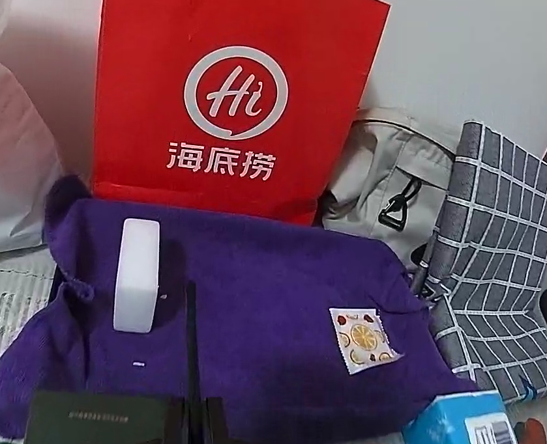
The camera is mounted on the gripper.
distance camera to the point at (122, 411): 17.5 cm.
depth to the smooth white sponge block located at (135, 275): 26.4 cm.
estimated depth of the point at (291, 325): 34.3 cm.
